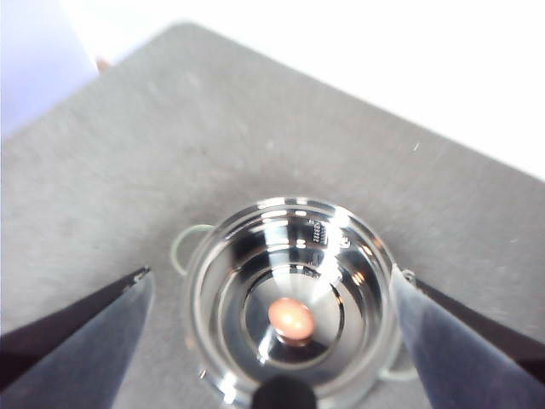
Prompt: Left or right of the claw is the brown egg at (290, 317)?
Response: Right, I think.

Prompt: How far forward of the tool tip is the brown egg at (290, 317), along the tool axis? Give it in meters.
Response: 0.269 meters ahead.

